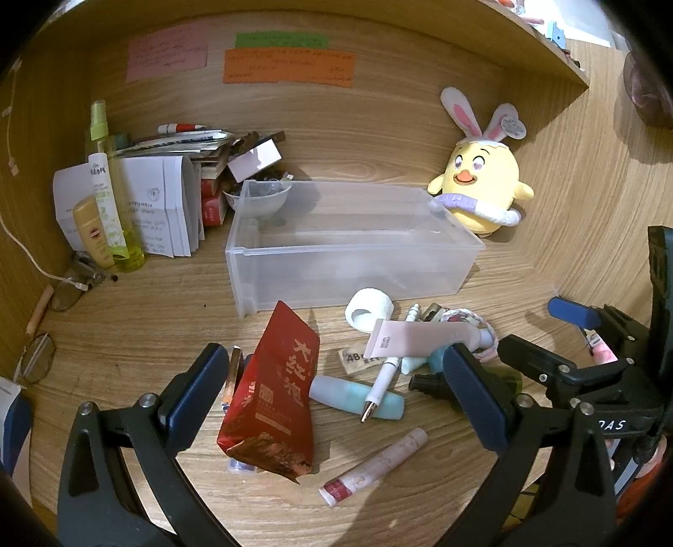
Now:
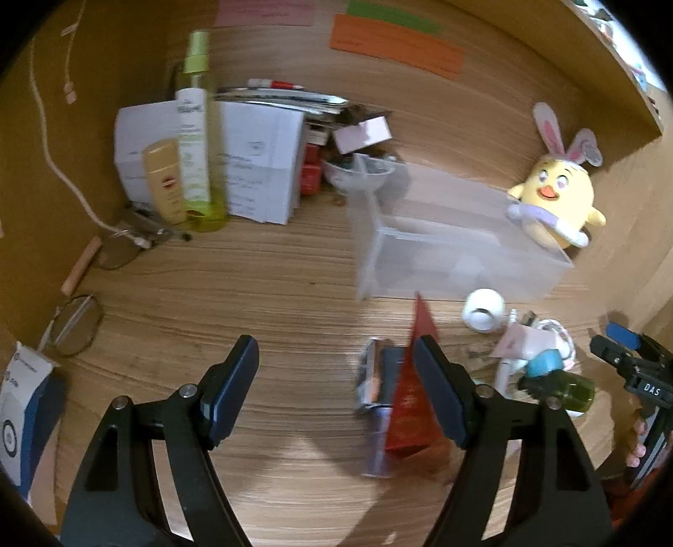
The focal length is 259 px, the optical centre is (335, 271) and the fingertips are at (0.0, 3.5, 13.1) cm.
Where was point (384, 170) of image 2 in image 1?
[280, 190]
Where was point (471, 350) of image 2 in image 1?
[350, 352]
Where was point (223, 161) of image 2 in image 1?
[134, 209]
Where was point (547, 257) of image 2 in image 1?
[452, 244]
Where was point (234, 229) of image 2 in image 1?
[151, 266]
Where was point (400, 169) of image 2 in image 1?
[299, 186]
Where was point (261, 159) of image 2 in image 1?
[159, 203]
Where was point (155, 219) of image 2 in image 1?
[92, 265]
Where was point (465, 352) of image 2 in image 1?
[343, 356]
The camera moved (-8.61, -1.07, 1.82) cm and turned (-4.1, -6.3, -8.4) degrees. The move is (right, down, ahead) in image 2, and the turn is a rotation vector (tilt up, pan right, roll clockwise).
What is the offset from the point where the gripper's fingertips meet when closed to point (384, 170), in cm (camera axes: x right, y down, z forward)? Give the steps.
In image 1: (280, 190)
Lens distortion: too large to triangulate
Depth ≈ 29.7 cm
Right of the camera ≈ 6.0 cm
Down from the camera ≈ -12.4 cm
From the fingertips = (right, down, depth) − fingertips = (6.0, -12.4, 29.7) − (0.0, 3.5, 13.1) = (6.0, -15.9, 16.6) cm
Between the fingers? no
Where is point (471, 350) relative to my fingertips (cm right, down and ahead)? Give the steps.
In image 1: (350, 352)
Lens distortion: too large to triangulate
Depth ≈ 18.7 cm
Right of the camera ≈ 11.4 cm
Down from the camera ≈ 6.6 cm
From the fingertips = (right, down, depth) − fingertips = (11.4, 6.6, 18.7) − (0.0, 3.5, 13.1) = (11.4, 3.1, 5.6) cm
Between the fingers? no
